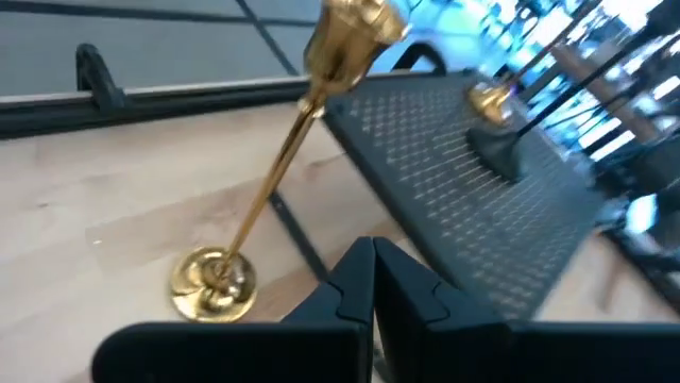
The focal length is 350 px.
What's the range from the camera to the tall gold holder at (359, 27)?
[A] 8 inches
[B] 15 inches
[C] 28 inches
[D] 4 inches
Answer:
D
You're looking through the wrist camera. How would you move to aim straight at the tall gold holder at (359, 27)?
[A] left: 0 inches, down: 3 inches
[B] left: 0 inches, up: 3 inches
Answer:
B
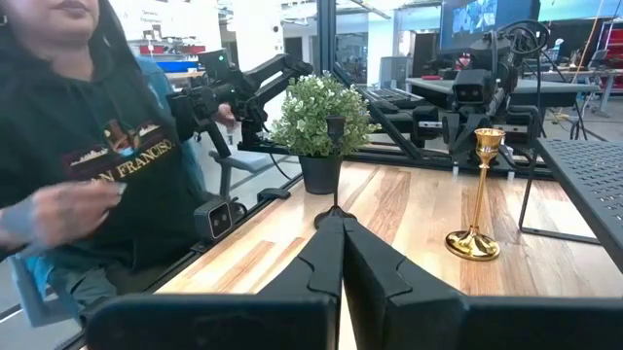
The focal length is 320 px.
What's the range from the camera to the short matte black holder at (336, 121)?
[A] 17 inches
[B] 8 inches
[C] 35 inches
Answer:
A
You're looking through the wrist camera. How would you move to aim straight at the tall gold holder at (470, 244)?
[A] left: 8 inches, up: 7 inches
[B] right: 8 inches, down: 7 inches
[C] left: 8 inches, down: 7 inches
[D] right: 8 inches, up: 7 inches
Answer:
B
